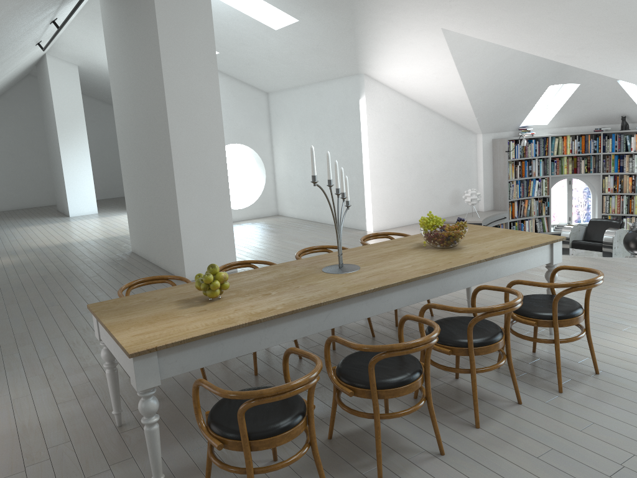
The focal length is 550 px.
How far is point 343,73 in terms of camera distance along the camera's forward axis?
9.17 meters

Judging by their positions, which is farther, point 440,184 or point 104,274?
point 440,184

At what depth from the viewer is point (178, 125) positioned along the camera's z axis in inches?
264

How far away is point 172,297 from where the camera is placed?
11.2 ft

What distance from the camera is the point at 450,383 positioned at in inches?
147

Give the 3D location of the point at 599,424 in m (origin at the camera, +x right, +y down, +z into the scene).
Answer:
(1.59, 1.14, 3.12)

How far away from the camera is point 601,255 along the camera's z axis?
842 cm

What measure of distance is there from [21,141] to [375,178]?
13089mm

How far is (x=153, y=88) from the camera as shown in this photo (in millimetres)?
6914

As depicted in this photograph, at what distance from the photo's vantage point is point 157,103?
6.88m

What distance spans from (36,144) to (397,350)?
17.8 meters

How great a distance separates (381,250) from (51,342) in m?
3.20

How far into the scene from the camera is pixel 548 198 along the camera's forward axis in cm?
1070

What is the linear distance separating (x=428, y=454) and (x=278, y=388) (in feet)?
3.86

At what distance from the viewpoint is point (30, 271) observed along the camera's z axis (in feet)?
26.8

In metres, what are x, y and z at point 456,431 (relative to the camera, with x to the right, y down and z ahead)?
(0.79, 1.19, 3.15)

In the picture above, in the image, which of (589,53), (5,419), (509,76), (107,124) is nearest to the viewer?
(5,419)

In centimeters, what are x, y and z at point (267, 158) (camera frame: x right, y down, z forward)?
(-109, -138, 1186)

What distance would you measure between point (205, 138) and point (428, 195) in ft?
15.1

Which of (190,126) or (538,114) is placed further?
(538,114)

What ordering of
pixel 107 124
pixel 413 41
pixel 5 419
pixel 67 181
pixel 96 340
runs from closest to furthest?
pixel 5 419
pixel 96 340
pixel 413 41
pixel 67 181
pixel 107 124

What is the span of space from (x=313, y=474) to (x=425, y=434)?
71cm
